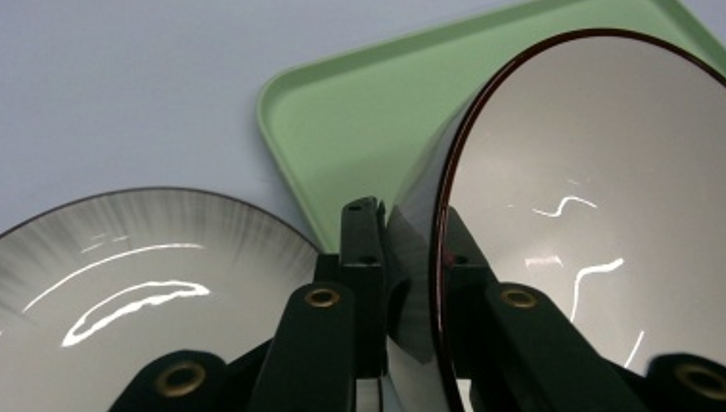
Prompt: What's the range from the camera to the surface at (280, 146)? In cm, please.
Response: Approx. 24cm

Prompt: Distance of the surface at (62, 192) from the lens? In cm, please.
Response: Approx. 20cm

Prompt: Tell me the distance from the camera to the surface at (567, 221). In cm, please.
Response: Approx. 16cm

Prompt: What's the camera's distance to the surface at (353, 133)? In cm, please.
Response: Approx. 25cm

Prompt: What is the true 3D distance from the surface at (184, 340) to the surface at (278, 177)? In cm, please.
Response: Approx. 10cm

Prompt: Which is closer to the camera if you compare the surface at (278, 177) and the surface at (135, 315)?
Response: The surface at (135, 315)

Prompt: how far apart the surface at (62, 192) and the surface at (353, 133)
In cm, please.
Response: Approx. 16cm

